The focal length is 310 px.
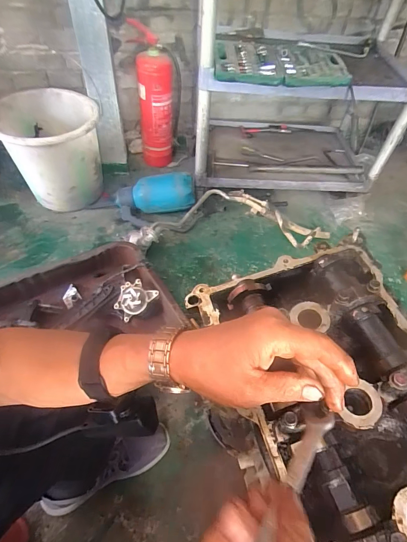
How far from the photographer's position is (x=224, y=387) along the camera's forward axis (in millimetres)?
215

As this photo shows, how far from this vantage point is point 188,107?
1282 mm

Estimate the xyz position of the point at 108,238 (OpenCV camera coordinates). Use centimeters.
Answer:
(-31.2, -10.7, 105.0)

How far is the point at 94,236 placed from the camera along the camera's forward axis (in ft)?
3.484

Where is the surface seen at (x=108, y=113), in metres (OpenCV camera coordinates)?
(-0.346, -0.580, 1.183)

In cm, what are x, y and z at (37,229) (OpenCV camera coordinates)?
(-56.9, -14.1, 109.9)

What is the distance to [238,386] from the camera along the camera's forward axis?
0.213 metres

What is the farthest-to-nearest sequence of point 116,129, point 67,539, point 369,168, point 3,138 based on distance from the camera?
point 116,129 > point 369,168 > point 3,138 > point 67,539

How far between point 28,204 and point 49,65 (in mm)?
459

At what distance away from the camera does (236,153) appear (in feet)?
3.921

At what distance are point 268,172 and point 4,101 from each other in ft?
3.135

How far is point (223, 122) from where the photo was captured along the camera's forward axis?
4.209ft

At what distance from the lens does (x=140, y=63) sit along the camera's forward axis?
1034mm

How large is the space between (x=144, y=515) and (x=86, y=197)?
938 mm

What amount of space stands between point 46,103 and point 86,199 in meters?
0.379

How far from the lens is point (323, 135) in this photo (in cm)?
122.2

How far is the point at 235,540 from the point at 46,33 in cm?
138.7

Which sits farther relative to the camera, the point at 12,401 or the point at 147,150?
the point at 147,150

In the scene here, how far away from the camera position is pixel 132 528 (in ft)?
1.986

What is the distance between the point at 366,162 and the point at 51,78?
1127 mm

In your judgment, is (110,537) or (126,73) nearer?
(110,537)

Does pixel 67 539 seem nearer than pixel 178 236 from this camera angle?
Yes

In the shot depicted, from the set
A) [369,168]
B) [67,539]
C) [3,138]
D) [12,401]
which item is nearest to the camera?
[12,401]
